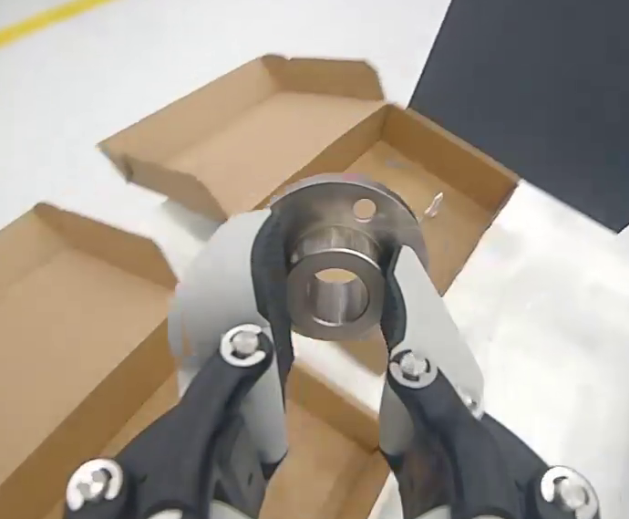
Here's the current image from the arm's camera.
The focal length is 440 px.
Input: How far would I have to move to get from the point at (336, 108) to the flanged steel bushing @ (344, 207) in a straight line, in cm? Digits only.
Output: 53.6
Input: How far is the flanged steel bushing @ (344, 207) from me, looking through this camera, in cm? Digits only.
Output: 12.6
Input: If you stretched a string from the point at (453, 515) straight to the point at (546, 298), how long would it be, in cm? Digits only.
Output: 56.2
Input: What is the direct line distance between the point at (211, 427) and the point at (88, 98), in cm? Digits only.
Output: 184.0
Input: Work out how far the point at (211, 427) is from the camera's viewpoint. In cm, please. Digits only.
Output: 7.6
